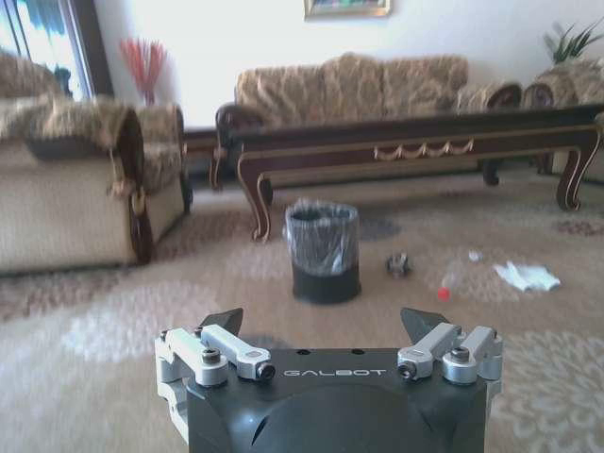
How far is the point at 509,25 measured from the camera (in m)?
3.45

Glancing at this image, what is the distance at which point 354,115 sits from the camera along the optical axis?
3.18 metres

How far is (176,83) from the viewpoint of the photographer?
3.39 metres

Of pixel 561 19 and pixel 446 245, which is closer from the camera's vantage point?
pixel 446 245

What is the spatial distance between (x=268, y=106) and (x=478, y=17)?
7.304 feet

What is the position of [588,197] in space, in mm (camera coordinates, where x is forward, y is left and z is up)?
(2032, -1565, 186)

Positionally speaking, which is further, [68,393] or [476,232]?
[476,232]

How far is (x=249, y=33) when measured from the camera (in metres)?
3.32

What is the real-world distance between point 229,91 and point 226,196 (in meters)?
1.25

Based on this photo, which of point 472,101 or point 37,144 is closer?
point 37,144

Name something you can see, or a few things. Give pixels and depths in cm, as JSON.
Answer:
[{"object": "bin", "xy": [324, 252], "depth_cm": 107.9}, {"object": "ball", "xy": [398, 265], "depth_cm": 126.2}, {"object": "paper", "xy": [528, 276], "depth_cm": 118.4}, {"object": "bottle", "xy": [450, 279], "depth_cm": 114.3}]

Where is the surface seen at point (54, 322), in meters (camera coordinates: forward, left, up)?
(1.157, 0.783, -0.285)

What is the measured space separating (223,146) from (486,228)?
1912 millimetres

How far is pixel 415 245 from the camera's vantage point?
1544mm

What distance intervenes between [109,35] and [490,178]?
3.33 m

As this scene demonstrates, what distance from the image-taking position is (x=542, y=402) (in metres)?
0.71

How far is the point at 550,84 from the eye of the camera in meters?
2.47

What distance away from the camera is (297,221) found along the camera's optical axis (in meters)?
1.23
